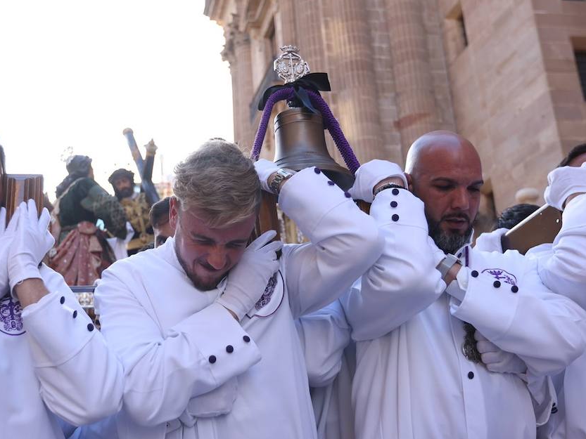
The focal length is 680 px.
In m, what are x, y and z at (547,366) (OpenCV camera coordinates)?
(0.92, 0.53, 2.59)

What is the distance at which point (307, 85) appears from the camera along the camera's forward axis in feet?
9.45

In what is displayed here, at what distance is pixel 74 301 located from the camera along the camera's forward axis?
237cm

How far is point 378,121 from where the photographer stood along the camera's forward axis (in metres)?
15.5

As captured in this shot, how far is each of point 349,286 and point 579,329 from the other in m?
0.85

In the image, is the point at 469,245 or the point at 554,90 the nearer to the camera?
the point at 469,245

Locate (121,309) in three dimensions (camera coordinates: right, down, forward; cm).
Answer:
(-63, 33, 245)

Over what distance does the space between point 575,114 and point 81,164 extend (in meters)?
8.86

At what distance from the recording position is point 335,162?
2849mm

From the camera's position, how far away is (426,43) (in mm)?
16230

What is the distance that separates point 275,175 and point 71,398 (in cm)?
109

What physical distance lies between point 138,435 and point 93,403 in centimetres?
23

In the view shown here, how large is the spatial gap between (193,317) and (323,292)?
515mm

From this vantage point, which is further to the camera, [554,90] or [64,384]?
[554,90]

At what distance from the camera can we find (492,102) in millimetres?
14149

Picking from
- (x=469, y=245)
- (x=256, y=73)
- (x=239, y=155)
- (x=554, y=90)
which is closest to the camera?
(x=239, y=155)

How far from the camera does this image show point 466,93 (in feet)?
50.2

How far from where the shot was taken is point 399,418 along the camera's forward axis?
2561 millimetres

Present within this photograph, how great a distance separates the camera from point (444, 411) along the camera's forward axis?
2541mm

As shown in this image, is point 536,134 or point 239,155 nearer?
point 239,155

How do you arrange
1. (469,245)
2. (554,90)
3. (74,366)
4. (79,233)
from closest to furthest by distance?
(74,366), (469,245), (79,233), (554,90)

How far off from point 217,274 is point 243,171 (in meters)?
0.40

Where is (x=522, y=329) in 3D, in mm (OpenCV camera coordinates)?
(809, 391, 2531)
